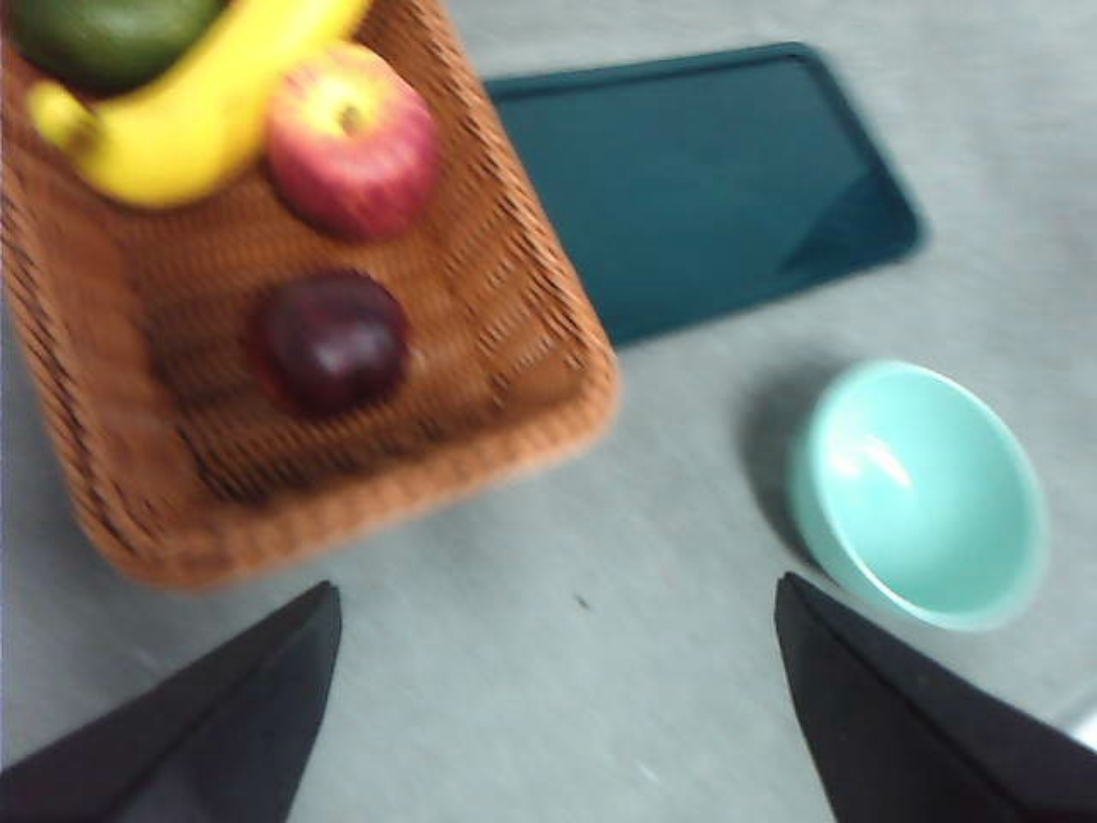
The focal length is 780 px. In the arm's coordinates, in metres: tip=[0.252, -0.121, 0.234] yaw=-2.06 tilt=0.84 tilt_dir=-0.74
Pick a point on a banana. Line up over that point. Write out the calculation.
Banana: at (189, 105)
Where the gripper would land: (421, 715)
Gap right in the image: about -0.114 m
Gap up in the image: about 0.219 m
Image right, in the arm's axes = (cos(yaw), sin(yaw)) = (cos(-2.06), sin(-2.06)) = (-0.470, -0.883)
Image up, in the arm's axes = (-sin(yaw), cos(yaw)) = (0.883, -0.470)
Move = gap right * image right + gap up * image up = -0.114 * (-0.470, -0.883) + 0.219 * (0.883, -0.470) = (0.247, -0.002) m
Goal = tip + move = (0.252, -0.121) + (0.247, -0.002) = (0.499, -0.123) m
Length of the move = sqrt(0.247^2 + (-0.002)^2) = 0.247 m
Lined up to begin with (within 0.02 m)? 0.247 >= 0.02, so no
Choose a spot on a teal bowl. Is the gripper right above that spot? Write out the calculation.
Teal bowl: at (923, 494)
Where the gripper would land: (421, 715)
Gap right in the image: about 0.256 m
Gap up in the image: about 0.113 m
Image right, in the arm's axes = (cos(yaw), sin(yaw)) = (cos(-2.06), sin(-2.06)) = (-0.470, -0.883)
Image up, in the arm's axes = (-sin(yaw), cos(yaw)) = (0.883, -0.470)
Move = gap right * image right + gap up * image up = 0.256 * (-0.470, -0.883) + 0.113 * (0.883, -0.470) = (-0.021, -0.279) m
Goal = tip + move = (0.252, -0.121) + (-0.021, -0.279) = (0.231, -0.400) m
Length of the move = sqrt((-0.021)^2 + (-0.279)^2) = 0.280 m
Lined up (within 0.02 m)? 0.280 >= 0.02, so no
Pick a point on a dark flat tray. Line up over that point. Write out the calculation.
Dark flat tray: at (703, 180)
Where the gripper would land: (421, 715)
Gap right in the image: about 0.138 m
Gap up in the image: about 0.289 m
Image right, in the arm's axes = (cos(yaw), sin(yaw)) = (cos(-2.06), sin(-2.06)) = (-0.470, -0.883)
Image up, in the arm's axes = (-sin(yaw), cos(yaw)) = (0.883, -0.470)
Move = gap right * image right + gap up * image up = 0.138 * (-0.470, -0.883) + 0.289 * (0.883, -0.470) = (0.190, -0.258) m
Goal = tip + move = (0.252, -0.121) + (0.190, -0.258) = (0.442, -0.379) m
Length of the move = sqrt(0.190^2 + (-0.258)^2) = 0.320 m
Lined up to begin with (within 0.02 m)? 0.320 >= 0.02, so no
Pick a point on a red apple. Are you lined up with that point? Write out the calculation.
Red apple: at (350, 141)
Where the gripper would land: (421, 715)
Gap right in the image: about -0.052 m
Gap up in the image: about 0.201 m
Image right, in the arm's axes = (cos(yaw), sin(yaw)) = (cos(-2.06), sin(-2.06)) = (-0.470, -0.883)
Image up, in the arm's axes = (-sin(yaw), cos(yaw)) = (0.883, -0.470)
Move = gap right * image right + gap up * image up = -0.052 * (-0.470, -0.883) + 0.201 * (0.883, -0.470) = (0.202, -0.049) m
Goal = tip + move = (0.252, -0.121) + (0.202, -0.049) = (0.454, -0.170) m
Length of the move = sqrt(0.202^2 + (-0.049)^2) = 0.208 m
Lined up (within 0.02 m)? 0.208 >= 0.02, so no
